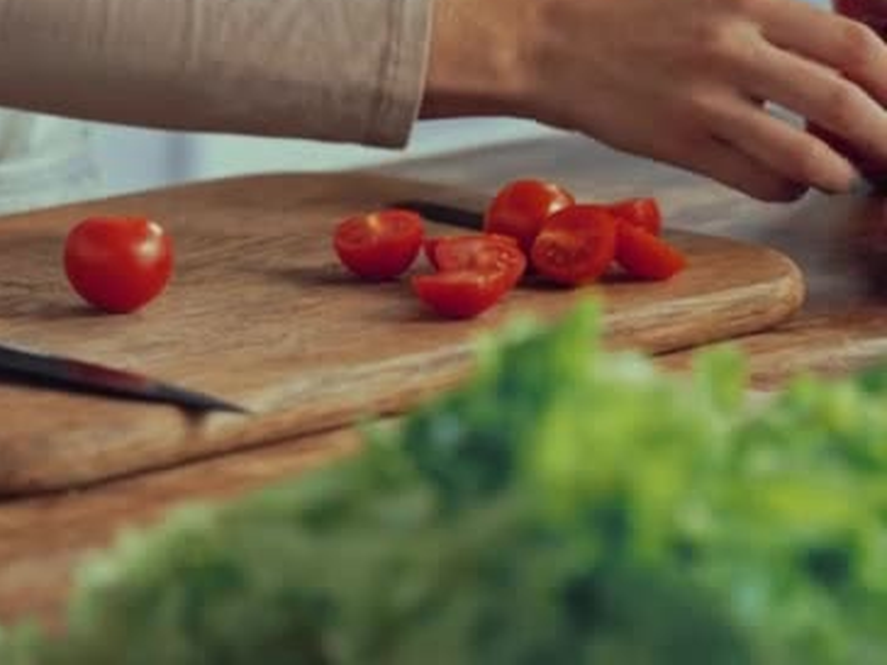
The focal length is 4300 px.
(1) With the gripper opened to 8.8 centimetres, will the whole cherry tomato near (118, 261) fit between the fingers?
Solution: Yep.
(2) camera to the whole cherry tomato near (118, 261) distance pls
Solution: Approximately 169 centimetres.
